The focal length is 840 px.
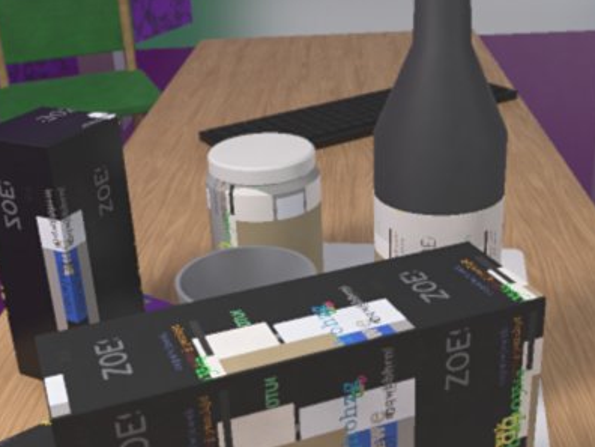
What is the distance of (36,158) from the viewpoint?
519 millimetres

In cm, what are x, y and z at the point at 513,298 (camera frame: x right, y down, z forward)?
(9.2, 3.2, 36.3)

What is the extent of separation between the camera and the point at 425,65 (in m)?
0.454

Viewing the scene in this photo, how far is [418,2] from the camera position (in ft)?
1.479

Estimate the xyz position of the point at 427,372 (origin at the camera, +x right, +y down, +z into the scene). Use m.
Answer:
(0.054, 0.062, 0.355)

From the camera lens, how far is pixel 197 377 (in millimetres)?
319

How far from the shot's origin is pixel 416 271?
389 mm

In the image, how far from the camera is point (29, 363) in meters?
0.605

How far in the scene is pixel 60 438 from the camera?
304 millimetres

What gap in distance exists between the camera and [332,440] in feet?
1.149

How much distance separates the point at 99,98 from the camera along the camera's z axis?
2299mm
